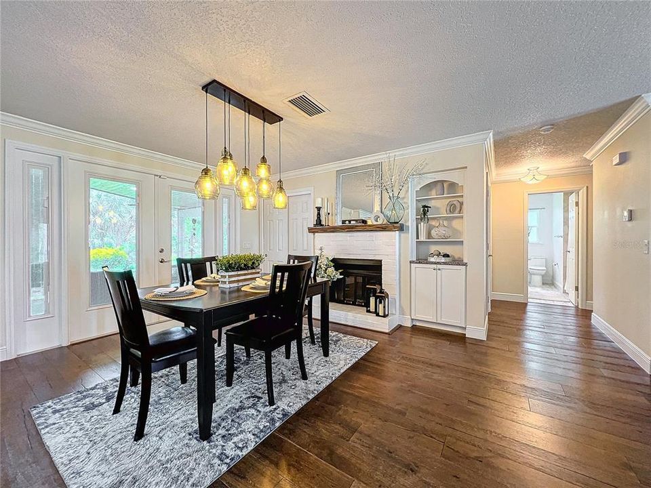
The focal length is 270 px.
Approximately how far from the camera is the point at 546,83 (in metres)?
2.19

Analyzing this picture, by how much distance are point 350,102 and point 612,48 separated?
5.97ft

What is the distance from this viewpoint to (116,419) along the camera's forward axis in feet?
5.91

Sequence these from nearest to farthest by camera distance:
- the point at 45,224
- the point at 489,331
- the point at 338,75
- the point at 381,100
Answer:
1. the point at 338,75
2. the point at 381,100
3. the point at 45,224
4. the point at 489,331

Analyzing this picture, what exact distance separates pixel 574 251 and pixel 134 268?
752 cm

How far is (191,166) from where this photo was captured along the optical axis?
4348mm

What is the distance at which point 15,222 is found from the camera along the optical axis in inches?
111

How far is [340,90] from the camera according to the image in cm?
230

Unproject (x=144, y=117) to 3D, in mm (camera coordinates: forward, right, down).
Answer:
(2791, -1875, -1307)

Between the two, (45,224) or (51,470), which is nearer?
(51,470)

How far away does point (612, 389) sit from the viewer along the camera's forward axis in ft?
7.22

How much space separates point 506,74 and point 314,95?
59.8 inches

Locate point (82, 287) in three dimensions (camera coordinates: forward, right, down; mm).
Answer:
(3266, -2940, 521)

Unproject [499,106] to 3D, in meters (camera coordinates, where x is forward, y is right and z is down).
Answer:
(2.56, 1.65, -1.31)

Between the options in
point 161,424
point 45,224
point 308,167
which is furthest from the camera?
point 308,167

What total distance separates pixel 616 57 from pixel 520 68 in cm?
60

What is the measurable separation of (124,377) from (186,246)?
9.06 ft

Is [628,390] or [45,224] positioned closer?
[628,390]

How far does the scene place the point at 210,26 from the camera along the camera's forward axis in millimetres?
1600

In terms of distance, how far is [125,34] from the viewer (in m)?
1.67

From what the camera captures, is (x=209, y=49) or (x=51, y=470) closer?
(x=51, y=470)

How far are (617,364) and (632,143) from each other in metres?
2.27

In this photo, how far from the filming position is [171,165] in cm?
412
